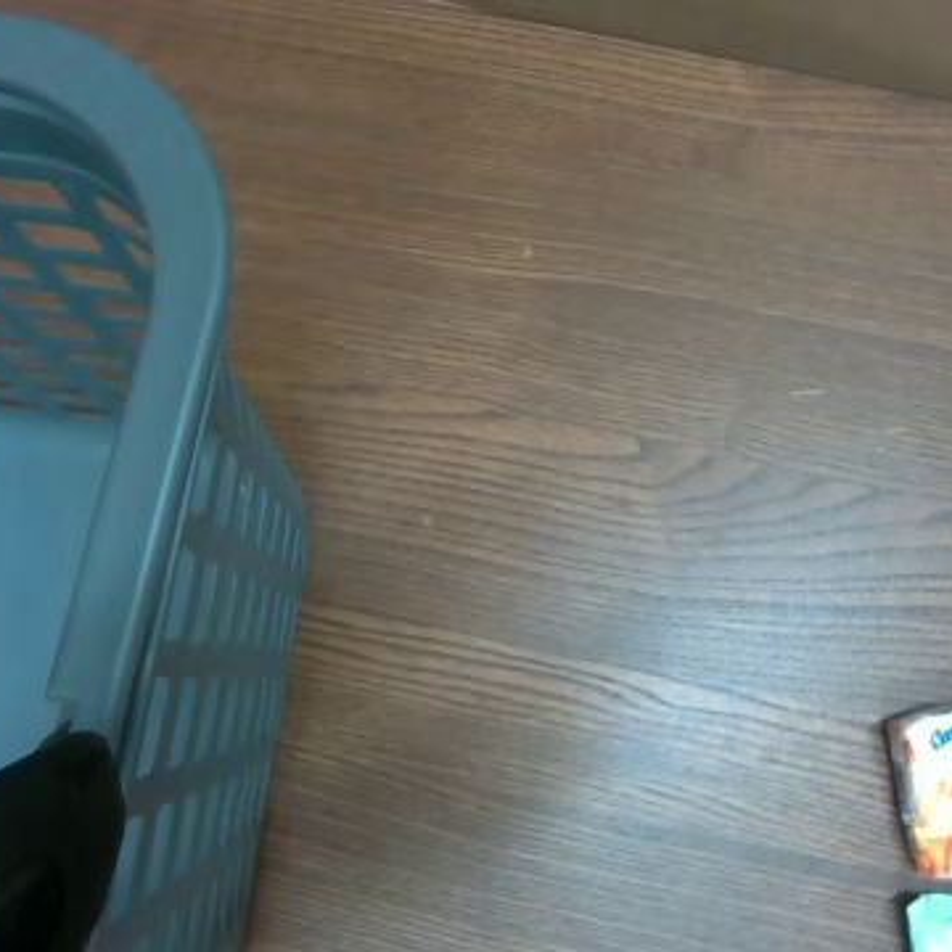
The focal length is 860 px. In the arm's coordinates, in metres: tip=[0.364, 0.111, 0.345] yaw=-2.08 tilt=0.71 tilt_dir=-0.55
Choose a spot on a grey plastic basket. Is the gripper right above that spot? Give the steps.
Grey plastic basket: at (11, 532)
Where the gripper would land: (530, 722)
Error right in the image ≈ -0.261 m
Error up in the image ≈ 0.089 m
Image right, in the arm's axes = (cos(yaw), sin(yaw)) = (cos(-2.08), sin(-2.08)) = (-0.487, -0.873)
Image up, in the arm's axes = (-sin(yaw), cos(yaw)) = (0.873, -0.487)
Move = error right · image right + error up · image up = -0.261 · (-0.487, -0.873) + 0.089 · (0.873, -0.487) = (0.205, 0.185) m
Goal = tip + move = (0.364, 0.111) + (0.205, 0.185) = (0.569, 0.296) m
Distance to move = √(0.205² + 0.185²) = 0.276 m
Lined up (within 0.02 m)? 0.276 ≥ 0.02, so no
